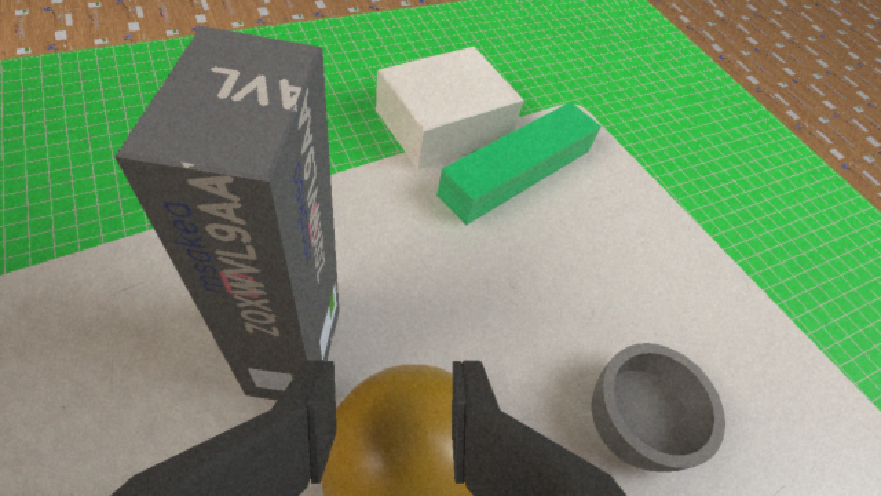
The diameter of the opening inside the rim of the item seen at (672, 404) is 45 mm.
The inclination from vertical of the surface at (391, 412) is 68 deg.
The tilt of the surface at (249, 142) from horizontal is 0 deg.
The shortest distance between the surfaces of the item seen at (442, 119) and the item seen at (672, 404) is 154 mm.
